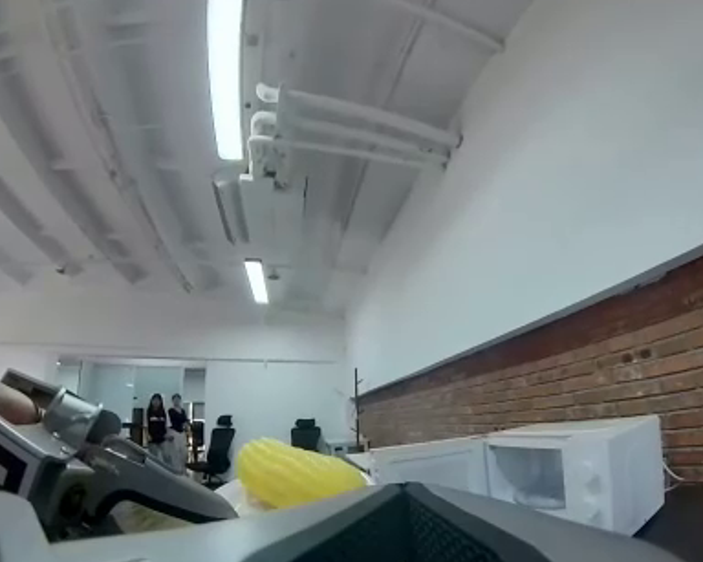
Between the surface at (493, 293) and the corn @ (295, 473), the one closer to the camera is the corn @ (295, 473).
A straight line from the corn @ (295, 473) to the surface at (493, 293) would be 131 cm long.
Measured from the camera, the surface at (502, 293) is 119 cm away.
